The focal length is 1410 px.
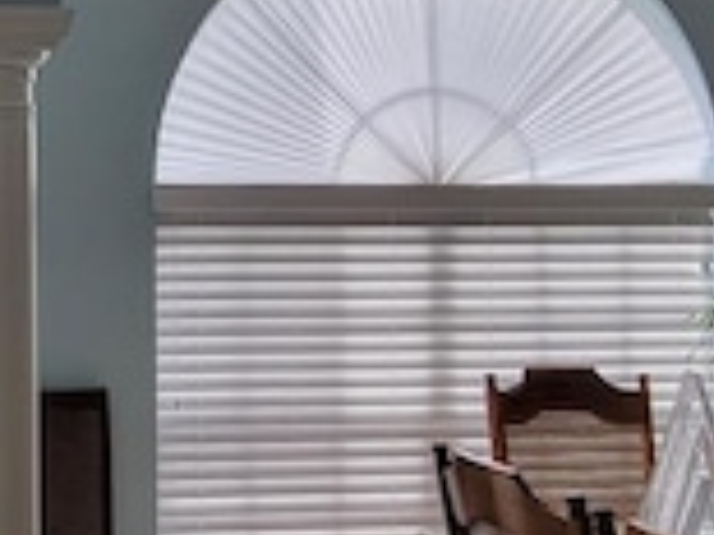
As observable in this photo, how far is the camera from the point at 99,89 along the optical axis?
4.04m

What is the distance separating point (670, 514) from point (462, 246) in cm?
151

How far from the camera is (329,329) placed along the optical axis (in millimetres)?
4421

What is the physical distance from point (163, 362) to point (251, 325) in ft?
0.97

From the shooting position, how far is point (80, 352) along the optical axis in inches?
159

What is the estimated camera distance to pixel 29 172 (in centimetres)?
286

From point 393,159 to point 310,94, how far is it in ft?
1.10

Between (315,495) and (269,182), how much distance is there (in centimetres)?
95

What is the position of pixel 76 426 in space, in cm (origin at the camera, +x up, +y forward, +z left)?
(-46, 400, 79)

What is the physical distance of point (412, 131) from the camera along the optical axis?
4561 mm

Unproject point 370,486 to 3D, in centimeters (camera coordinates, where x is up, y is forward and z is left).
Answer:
(-66, 451, -1)

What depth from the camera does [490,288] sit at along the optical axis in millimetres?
4631

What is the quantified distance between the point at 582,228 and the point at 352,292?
0.77 metres

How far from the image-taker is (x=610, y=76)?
15.9 feet

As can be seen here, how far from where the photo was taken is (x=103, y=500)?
4.00m

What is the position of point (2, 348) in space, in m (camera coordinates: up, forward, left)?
(-0.17, 2.83, 0.71)

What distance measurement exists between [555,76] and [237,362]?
138 centimetres

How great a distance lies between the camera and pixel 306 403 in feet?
14.5
